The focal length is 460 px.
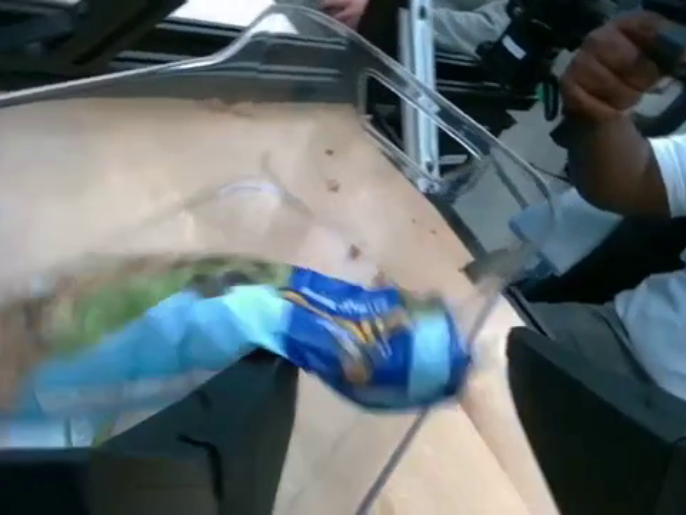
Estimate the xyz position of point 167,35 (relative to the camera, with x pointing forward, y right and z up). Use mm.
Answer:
(365, -137, 174)

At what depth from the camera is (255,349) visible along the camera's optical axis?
89 millimetres

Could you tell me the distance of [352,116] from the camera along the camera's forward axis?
41.8 centimetres

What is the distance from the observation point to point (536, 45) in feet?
1.676

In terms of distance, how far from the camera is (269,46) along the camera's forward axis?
15.72 inches

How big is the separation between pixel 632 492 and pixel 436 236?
29.6 cm

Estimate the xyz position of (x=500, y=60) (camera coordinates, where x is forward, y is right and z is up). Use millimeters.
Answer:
(541, 187, 232)

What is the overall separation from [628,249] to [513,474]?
2.075ft

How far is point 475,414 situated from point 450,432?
23 mm

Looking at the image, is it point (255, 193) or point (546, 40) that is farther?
point (546, 40)

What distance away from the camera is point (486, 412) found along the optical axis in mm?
264

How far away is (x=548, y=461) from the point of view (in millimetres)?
87

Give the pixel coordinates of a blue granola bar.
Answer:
(326,336)

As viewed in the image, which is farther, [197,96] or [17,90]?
[197,96]

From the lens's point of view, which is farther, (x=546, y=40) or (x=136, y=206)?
(x=546, y=40)

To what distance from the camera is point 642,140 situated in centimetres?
59.4

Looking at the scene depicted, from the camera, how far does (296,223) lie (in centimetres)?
30.6

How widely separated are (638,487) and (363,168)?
0.331 meters
